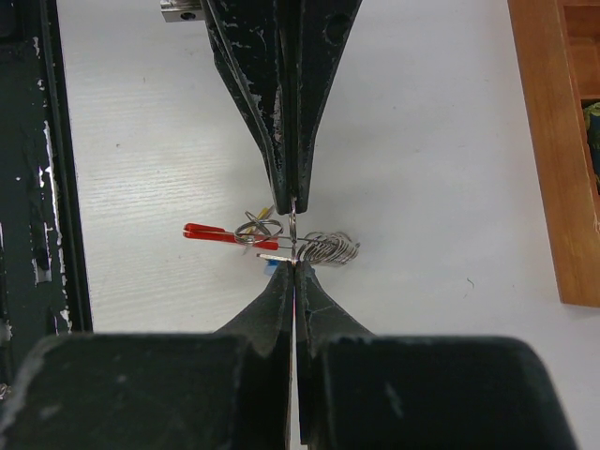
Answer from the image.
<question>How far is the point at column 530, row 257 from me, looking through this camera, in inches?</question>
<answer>12.8 inches</answer>
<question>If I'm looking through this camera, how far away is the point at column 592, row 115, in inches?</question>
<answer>11.5 inches</answer>
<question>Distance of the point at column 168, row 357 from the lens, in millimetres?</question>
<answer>32 millimetres</answer>
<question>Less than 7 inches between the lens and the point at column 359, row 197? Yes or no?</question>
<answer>no</answer>
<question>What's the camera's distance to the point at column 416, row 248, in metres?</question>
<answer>0.310 metres</answer>
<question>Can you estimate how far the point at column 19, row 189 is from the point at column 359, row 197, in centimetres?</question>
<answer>25.9 centimetres</answer>
